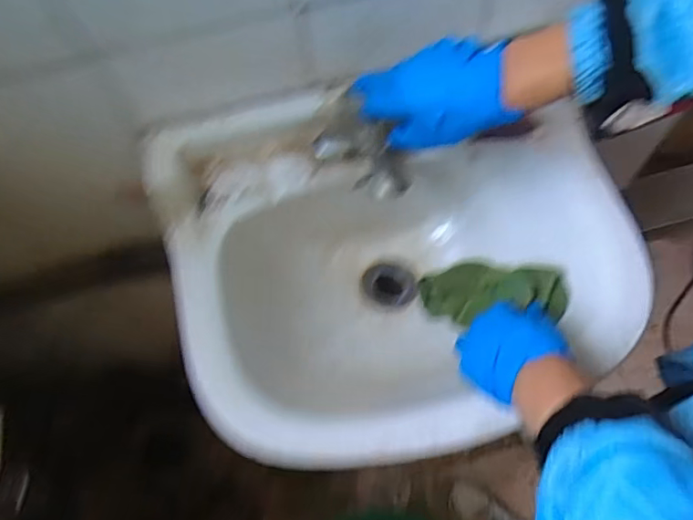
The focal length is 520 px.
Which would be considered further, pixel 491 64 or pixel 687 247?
pixel 687 247

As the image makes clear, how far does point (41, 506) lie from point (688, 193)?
169.4 centimetres

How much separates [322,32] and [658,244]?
1266 mm

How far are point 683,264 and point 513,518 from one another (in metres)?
0.831

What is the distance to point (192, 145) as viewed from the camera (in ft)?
1.906

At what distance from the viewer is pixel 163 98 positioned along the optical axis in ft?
1.821

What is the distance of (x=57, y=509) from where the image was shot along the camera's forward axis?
3.458ft

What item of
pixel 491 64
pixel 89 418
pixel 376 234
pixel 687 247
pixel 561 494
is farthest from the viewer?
pixel 687 247

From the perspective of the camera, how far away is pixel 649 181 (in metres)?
1.432

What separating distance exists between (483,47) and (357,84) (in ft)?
0.476

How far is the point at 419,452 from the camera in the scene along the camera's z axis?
471 mm

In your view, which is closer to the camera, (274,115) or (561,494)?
(561,494)

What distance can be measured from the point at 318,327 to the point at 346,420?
0.577 feet

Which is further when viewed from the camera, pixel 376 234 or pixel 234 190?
pixel 376 234

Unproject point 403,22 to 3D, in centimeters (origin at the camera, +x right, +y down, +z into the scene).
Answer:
(5.9, -24.8, 54.6)

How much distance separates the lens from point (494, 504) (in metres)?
1.104

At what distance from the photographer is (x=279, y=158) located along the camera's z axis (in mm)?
600

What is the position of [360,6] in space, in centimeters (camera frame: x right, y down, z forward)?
(1.4, -25.0, 51.8)

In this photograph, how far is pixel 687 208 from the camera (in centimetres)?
139.7

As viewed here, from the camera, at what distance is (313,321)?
65.1 centimetres

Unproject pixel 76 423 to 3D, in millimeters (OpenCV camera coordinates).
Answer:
(-572, 346, 1107)

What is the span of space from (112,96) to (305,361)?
1.135 ft

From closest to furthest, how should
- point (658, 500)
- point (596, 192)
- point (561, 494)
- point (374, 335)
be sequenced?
point (658, 500), point (561, 494), point (596, 192), point (374, 335)
